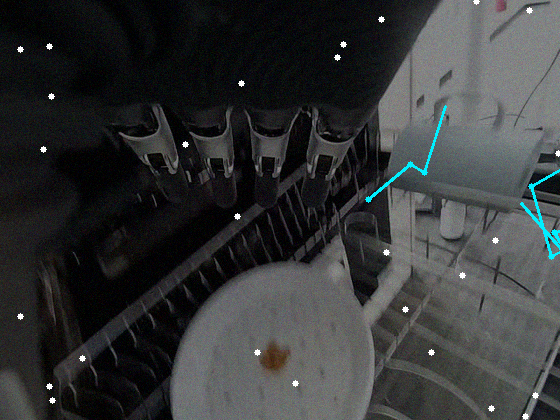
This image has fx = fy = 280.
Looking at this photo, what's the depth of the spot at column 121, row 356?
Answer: ~268 mm
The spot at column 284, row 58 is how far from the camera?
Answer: ~54 mm
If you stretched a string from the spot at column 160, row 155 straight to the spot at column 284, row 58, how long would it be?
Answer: ~73 mm
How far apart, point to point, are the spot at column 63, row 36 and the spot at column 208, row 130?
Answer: ~63 mm
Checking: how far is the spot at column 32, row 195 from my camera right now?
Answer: ~84 mm
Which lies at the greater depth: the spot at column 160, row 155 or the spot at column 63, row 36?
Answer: The spot at column 160, row 155
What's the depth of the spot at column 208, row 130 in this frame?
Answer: ~104 mm
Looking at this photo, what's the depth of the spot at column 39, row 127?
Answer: ~64 mm
